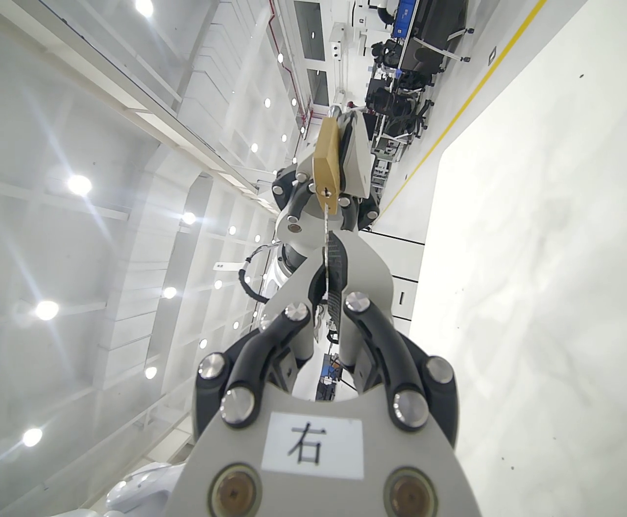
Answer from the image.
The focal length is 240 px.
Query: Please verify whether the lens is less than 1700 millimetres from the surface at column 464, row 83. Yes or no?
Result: no
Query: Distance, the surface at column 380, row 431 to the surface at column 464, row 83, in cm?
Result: Around 328.2 centimetres.
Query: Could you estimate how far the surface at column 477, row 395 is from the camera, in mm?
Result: Estimated at 300 millimetres.
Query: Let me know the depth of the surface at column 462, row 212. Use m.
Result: Roughly 0.444 metres.
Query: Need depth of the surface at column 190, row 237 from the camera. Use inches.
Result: I'd say 157.6 inches.
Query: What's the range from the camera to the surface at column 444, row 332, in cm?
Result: Looks like 43.2 centimetres.
